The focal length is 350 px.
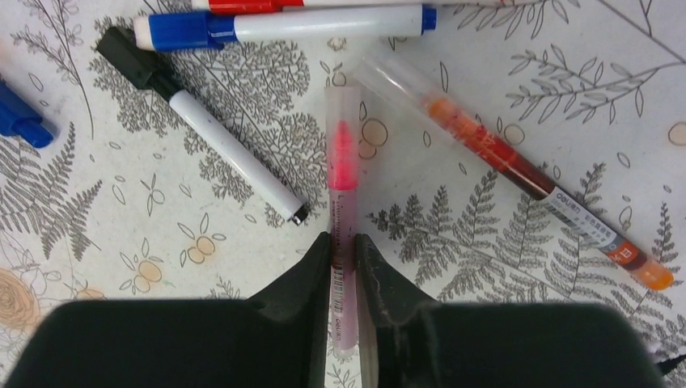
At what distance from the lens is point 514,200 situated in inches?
5.42

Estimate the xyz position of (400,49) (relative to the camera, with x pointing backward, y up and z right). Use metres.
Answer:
(-0.128, 0.055, 0.020)

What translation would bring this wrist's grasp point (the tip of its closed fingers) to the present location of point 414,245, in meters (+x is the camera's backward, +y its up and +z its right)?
(0.000, -0.002, 0.030)

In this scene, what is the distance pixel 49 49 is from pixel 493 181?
19.5cm

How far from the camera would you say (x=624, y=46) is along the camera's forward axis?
0.117 meters

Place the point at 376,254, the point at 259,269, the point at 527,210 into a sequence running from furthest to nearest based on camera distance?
the point at 259,269, the point at 527,210, the point at 376,254

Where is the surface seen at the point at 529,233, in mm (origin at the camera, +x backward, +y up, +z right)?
(-140, -14, 74)

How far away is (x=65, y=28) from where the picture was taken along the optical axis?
5.75 inches

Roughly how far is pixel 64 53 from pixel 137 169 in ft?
0.186

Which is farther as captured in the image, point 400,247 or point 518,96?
point 400,247

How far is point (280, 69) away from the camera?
0.450 ft

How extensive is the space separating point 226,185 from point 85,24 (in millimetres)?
88

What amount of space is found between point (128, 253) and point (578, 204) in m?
0.203

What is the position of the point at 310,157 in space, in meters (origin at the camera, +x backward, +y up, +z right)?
(-0.146, 0.017, -0.015)

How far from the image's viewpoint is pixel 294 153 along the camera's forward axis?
0.146 meters

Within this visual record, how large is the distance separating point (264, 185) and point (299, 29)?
6.1cm

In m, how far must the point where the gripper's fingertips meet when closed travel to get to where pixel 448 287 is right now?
0.050

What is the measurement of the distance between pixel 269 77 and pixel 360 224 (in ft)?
0.232

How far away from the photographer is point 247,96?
0.142 m

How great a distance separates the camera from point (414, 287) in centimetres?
9.0

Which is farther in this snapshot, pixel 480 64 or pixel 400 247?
pixel 400 247

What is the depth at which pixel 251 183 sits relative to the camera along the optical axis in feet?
0.473

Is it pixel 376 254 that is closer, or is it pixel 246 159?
pixel 376 254

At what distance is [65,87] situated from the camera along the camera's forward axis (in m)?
0.154

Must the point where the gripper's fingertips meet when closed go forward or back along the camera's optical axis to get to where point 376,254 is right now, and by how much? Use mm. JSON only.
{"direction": "back", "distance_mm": 32}

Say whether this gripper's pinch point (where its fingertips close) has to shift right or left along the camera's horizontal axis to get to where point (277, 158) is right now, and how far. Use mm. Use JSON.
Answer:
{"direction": "left", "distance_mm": 28}

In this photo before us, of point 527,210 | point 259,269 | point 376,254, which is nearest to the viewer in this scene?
point 376,254
